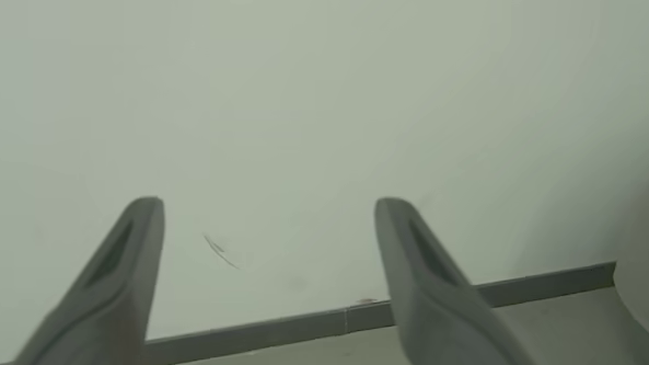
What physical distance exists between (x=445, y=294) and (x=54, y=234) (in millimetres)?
602

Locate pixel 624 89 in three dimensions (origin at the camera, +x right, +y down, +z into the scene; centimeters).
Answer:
(35.6, -11.1, 65.4)

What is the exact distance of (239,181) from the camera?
1.987 feet

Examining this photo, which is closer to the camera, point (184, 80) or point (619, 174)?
point (184, 80)

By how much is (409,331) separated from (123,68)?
0.492 m

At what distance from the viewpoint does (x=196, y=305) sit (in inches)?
26.98

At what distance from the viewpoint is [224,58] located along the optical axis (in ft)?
1.733

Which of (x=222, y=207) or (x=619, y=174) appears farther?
(x=619, y=174)

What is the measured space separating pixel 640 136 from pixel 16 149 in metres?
0.737

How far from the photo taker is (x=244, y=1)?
1.653 ft

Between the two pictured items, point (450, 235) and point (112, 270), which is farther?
point (450, 235)

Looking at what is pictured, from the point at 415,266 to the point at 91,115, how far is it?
1.686 feet

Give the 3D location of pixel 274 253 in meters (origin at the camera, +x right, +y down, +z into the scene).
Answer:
(-0.064, 0.089, 0.670)

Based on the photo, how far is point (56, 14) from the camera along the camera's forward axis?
471 millimetres

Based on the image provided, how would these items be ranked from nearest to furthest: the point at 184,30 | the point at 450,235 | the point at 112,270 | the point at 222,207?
1. the point at 112,270
2. the point at 184,30
3. the point at 222,207
4. the point at 450,235

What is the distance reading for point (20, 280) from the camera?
60.7 cm

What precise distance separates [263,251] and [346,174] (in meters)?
0.142

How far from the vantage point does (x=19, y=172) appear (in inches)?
21.31

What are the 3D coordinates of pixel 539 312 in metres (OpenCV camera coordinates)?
(0.295, 0.180, 0.781)

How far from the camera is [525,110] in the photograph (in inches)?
25.20

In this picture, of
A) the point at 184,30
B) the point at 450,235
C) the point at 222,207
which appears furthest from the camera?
the point at 450,235

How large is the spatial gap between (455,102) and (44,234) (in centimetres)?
49.0

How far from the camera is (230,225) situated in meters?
0.635
